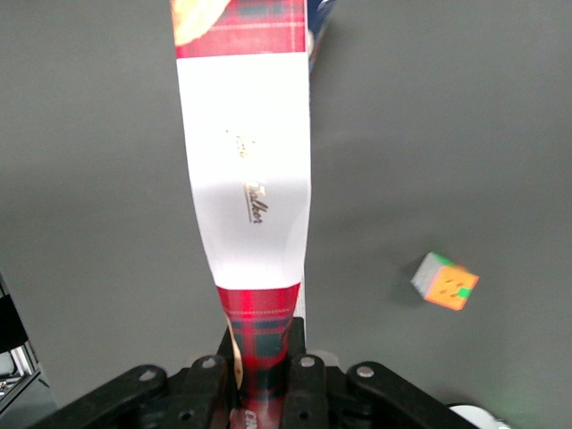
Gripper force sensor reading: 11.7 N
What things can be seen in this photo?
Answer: A red and white package, a puzzle cube, black gripper fingers, a partly visible white object and a metal frame.
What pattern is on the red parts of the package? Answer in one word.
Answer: Plaid
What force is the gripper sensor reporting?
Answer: The gripper sensor is reporting a force of 11.7 N.
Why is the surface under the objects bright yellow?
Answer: It isn't; it's grey.
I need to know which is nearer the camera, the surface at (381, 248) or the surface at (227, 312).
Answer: Going with the surface at (227, 312).
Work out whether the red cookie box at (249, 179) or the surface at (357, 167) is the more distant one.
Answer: The surface at (357, 167) is more distant.
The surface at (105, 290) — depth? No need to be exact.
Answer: Close to 54 cm.
